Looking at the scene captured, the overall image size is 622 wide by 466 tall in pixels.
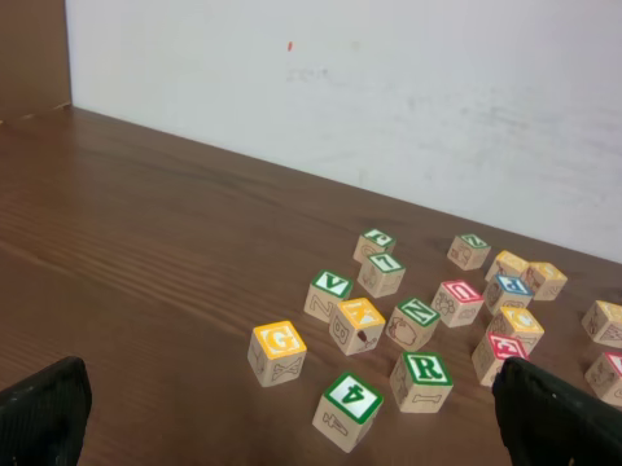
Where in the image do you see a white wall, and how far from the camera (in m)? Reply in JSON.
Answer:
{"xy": [390, 104], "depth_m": 0.567}

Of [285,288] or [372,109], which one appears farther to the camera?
[372,109]

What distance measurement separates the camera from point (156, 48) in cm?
60.6

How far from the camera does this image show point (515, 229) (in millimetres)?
607

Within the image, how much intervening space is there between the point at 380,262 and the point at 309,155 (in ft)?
0.89

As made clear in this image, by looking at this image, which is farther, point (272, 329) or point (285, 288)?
point (285, 288)

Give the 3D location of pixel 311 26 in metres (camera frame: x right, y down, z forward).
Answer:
(0.000, -0.269, 0.546)

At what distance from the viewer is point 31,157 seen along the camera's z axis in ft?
1.64

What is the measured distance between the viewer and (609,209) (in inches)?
22.28

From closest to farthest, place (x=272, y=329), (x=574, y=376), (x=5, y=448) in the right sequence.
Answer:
1. (x=5, y=448)
2. (x=272, y=329)
3. (x=574, y=376)

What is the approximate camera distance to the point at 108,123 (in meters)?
0.64

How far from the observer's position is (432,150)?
58.2 centimetres

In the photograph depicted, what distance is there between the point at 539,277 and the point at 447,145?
0.21 m

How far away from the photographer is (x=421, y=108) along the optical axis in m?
0.56

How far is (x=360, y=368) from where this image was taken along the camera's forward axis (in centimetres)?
32.7

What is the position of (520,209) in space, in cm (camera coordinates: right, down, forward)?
(28.7, -3.3, 59.2)

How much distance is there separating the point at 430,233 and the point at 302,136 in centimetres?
22.8

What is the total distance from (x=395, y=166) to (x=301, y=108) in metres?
0.16
